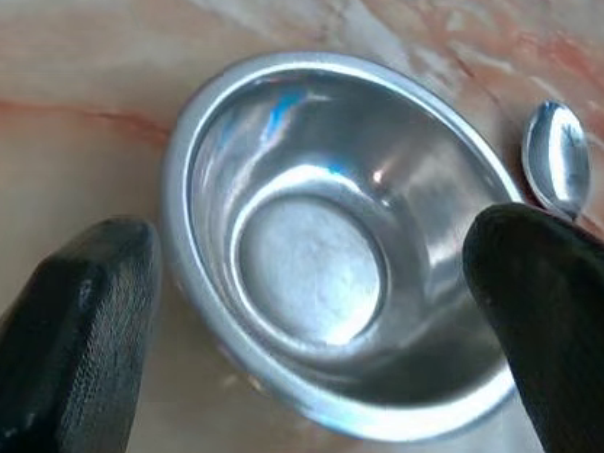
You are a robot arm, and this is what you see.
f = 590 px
Going straight from the bowl seen at (334, 244) to pixel (527, 176) covers 4.5 in.
Measured from the camera, the farther of pixel (180, 0) and pixel (325, 256) is pixel (180, 0).
When the bowl seen at (334, 244) and pixel (527, 176) are compared by distance to the camera, the closer is the bowl seen at (334, 244).
In the real scene, pixel (180, 0) and pixel (214, 298) are separated by 6.1 in, point to point.
Seen from the camera, pixel (247, 262) lies at a depth of 7.9 in.
Between pixel (214, 298) and pixel (22, 122), the one closer to the camera is pixel (214, 298).
In camera coordinates, pixel (140, 135) has a depth of 8.1 in.
